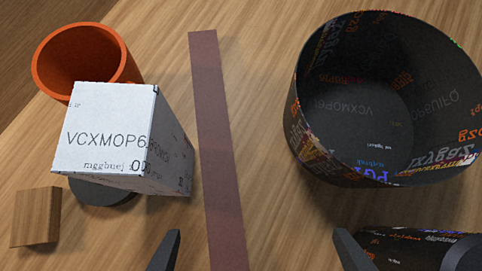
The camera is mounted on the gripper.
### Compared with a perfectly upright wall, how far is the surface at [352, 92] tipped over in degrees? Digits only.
90

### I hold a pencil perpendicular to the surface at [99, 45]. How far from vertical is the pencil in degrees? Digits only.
87

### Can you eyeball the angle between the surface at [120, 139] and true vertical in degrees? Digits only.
90

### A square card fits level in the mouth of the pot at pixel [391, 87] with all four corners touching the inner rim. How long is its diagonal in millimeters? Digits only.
156

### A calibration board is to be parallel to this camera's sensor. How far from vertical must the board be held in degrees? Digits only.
72

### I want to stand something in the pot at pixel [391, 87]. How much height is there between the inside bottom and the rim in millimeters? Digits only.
79

